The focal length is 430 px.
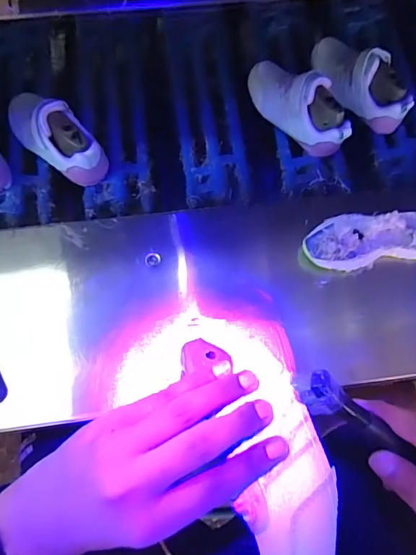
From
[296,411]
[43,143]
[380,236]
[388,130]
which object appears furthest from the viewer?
[388,130]

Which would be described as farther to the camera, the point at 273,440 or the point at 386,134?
the point at 386,134

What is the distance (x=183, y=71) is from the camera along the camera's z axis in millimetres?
697

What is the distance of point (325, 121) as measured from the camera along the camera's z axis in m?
0.586

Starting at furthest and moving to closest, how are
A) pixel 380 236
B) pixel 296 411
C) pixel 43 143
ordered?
pixel 43 143, pixel 380 236, pixel 296 411

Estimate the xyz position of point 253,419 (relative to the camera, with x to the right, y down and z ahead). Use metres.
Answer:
(0.026, 0.081, 0.243)

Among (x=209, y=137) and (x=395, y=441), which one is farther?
(x=209, y=137)

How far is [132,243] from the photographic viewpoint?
56.1 centimetres

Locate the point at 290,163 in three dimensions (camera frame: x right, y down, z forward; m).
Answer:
(0.123, -0.167, 0.628)

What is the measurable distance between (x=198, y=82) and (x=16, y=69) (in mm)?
288

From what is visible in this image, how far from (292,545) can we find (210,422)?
0.263 feet

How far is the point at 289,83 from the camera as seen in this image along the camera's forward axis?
600 mm

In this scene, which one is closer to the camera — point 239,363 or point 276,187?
point 239,363

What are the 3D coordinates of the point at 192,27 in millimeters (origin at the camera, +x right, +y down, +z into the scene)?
(-24, -410, 717)

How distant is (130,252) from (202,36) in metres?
0.404

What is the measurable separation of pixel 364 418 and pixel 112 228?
0.399 m

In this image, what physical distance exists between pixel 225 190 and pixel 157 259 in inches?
5.97

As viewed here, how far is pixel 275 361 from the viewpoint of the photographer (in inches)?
11.08

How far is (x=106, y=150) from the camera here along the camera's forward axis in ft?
2.125

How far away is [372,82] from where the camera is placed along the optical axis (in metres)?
0.600

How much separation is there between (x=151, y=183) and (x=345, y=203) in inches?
10.96

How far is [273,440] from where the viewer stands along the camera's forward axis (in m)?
0.246

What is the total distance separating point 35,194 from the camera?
627mm
